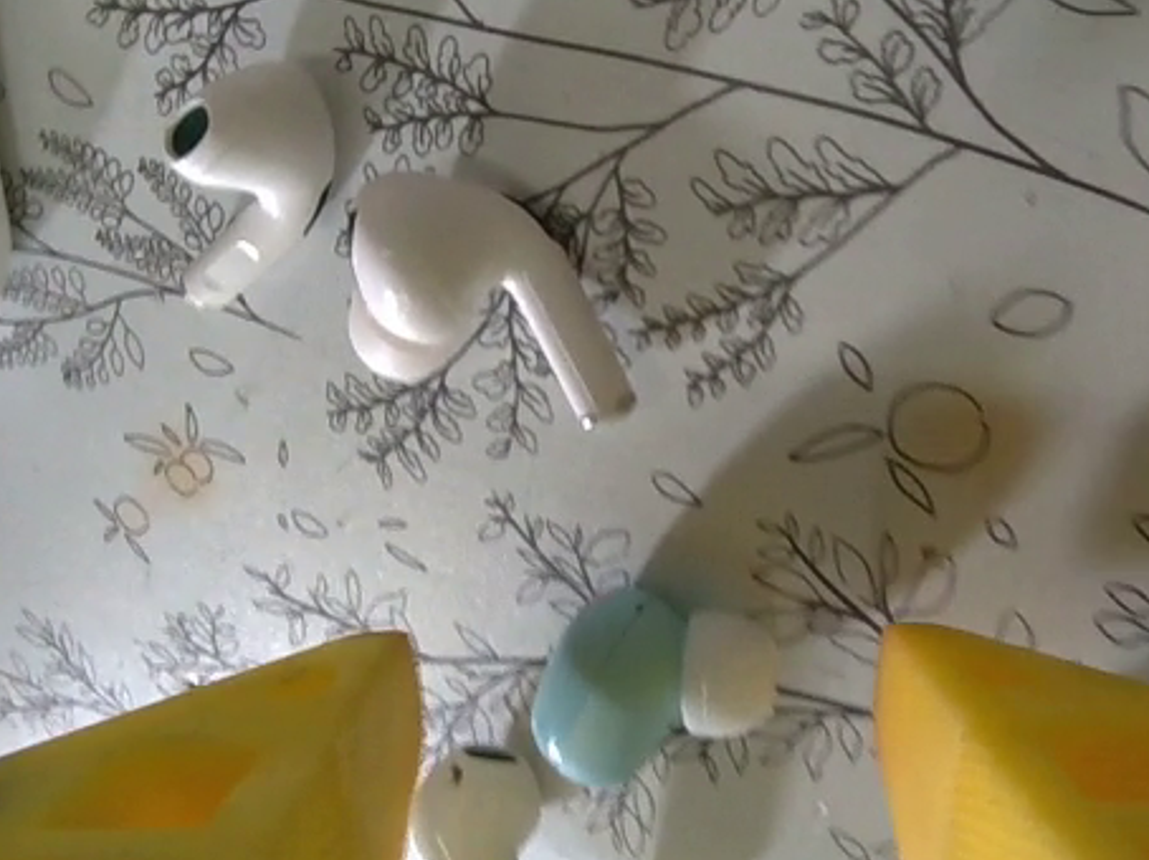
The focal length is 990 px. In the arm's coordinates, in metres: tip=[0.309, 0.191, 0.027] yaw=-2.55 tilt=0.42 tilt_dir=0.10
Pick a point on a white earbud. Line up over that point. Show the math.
White earbud: at (484, 820)
Where the gripper would land: (686, 617)
Offset right in the image ≈ -0.029 m
Offset up in the image ≈ -0.038 m
Image right, in the arm's axes = (cos(yaw), sin(yaw)) = (cos(-2.55), sin(-2.55)) = (-0.830, -0.558)
Image up, in the arm's axes = (-sin(yaw), cos(yaw)) = (0.558, -0.830)
Move = offset right * image right + offset up * image up = -0.029 * (-0.830, -0.558) + (-0.038) * (0.558, -0.830) = (0.003, 0.048) m
New position = tip + move = (0.309, 0.191) + (0.003, 0.048) = (0.312, 0.239) m
Length of the move = sqrt(0.003^2 + 0.048^2) = 0.048 m
Lined up already (within 0.02 m)? 0.048 >= 0.02, so no
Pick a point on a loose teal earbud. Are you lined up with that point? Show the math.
Loose teal earbud: at (611, 686)
Where the gripper would land: (686, 617)
Offset right in the image ≈ -0.006 m
Offset up in the image ≈ -0.005 m
Image right, in the arm's axes = (cos(yaw), sin(yaw)) = (cos(-2.55), sin(-2.55)) = (-0.830, -0.558)
Image up, in the arm's axes = (-sin(yaw), cos(yaw)) = (0.558, -0.830)
Move = offset right * image right + offset up * image up = -0.006 * (-0.830, -0.558) + (-0.005) * (0.558, -0.830) = (0.002, 0.007) m
New position = tip + move = (0.309, 0.191) + (0.002, 0.007) = (0.311, 0.198) m
Length of the move = sqrt(0.002^2 + 0.007^2) = 0.007 m
Lined up (within 0.02 m)? 0.007 < 0.02, so yes
